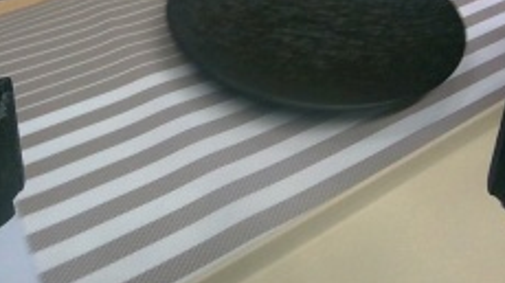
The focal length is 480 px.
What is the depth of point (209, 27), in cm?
33.9
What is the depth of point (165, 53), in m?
0.339
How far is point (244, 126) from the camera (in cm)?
28.8
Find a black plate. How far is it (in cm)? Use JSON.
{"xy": [317, 20], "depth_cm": 35.6}
